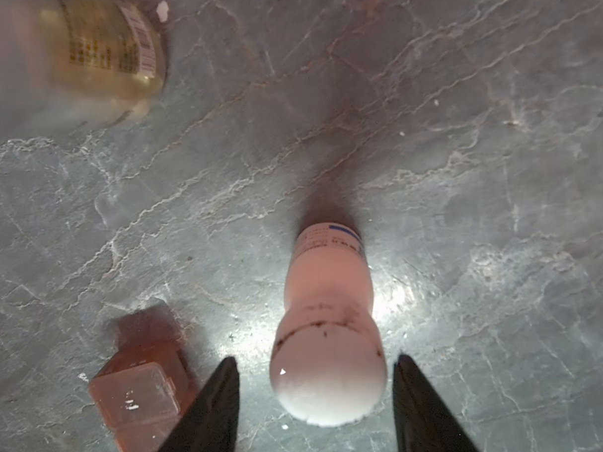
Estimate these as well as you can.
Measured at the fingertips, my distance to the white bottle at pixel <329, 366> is 1.0 centimeters.
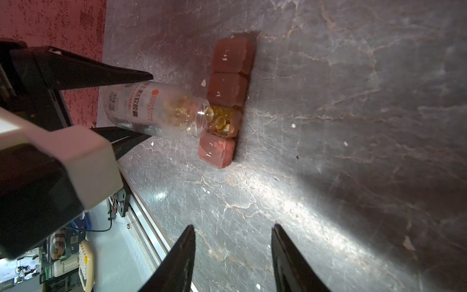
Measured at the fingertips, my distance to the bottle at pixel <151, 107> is 11.4 centimeters.
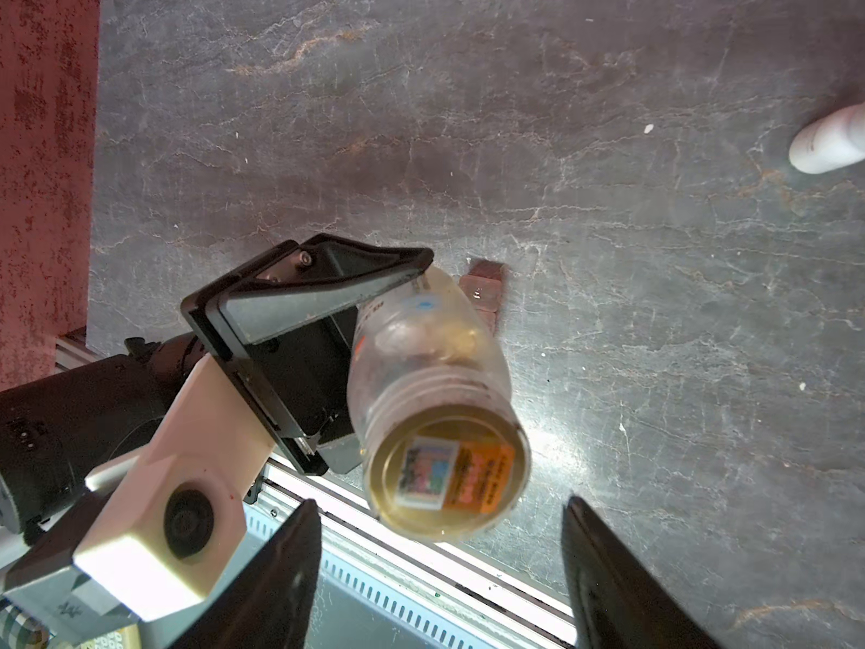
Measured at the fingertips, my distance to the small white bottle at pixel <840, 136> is 33.1 centimeters.
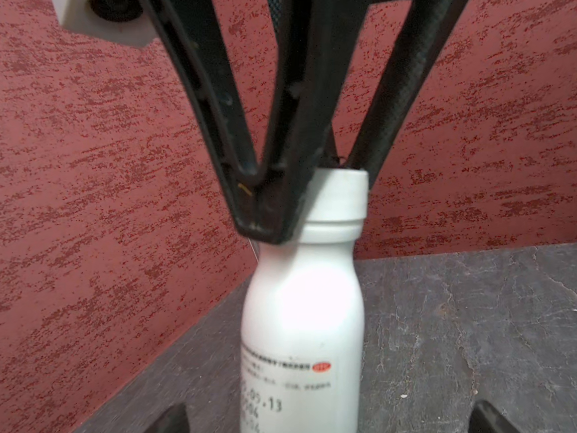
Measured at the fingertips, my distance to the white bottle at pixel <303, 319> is 3.3 centimeters.
